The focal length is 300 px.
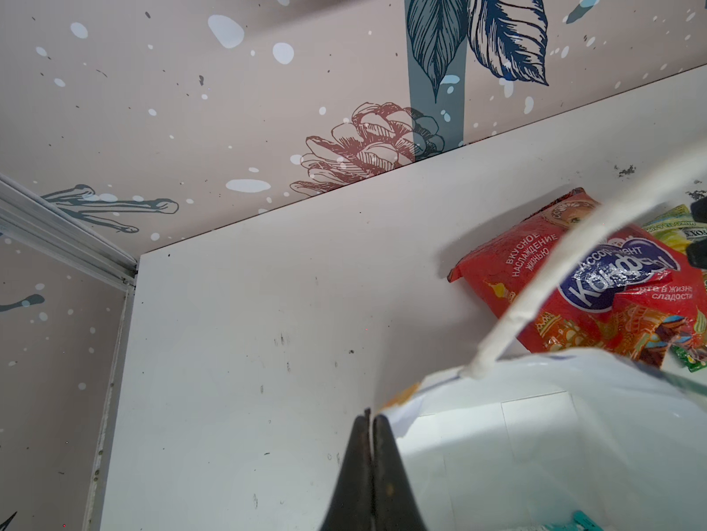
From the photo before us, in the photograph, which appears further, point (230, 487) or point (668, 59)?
point (668, 59)

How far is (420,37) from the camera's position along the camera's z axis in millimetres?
371

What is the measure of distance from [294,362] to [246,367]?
0.067m

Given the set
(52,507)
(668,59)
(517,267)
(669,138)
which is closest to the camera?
(517,267)

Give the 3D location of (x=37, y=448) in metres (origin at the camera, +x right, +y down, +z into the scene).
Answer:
(-0.384, 0.209, 0.390)

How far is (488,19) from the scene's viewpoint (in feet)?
1.209

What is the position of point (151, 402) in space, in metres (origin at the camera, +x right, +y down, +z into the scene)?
(-0.266, 0.169, 0.415)

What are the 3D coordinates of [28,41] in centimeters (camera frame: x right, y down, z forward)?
(-31.1, -20.2, 30.1)

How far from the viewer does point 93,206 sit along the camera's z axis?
1.516ft

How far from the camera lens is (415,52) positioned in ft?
1.260

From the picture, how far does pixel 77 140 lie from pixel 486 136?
1.933 ft

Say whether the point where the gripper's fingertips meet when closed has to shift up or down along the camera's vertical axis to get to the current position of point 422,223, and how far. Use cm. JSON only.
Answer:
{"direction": "up", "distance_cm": 10.9}

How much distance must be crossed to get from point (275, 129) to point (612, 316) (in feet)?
1.468

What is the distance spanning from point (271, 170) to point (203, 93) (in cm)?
13.2

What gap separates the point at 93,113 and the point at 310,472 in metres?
0.460

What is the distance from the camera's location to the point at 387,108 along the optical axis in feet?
1.433

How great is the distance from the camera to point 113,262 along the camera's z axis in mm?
523

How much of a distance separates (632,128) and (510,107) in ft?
0.613

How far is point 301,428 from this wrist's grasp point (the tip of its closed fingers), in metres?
0.300

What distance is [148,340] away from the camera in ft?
1.505

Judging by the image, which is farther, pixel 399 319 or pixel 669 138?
pixel 669 138

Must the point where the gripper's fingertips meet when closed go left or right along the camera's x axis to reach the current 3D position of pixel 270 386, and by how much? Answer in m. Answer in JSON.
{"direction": "left", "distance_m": 0.109}

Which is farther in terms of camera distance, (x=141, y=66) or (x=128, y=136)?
(x=128, y=136)

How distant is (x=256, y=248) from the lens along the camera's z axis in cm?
49.0

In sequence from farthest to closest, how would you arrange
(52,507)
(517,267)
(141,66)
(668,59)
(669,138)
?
1. (668,59)
2. (669,138)
3. (52,507)
4. (141,66)
5. (517,267)

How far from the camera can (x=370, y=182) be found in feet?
1.649

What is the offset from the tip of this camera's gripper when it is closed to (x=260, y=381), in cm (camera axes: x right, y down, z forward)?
(-12.4, 9.1, 29.9)
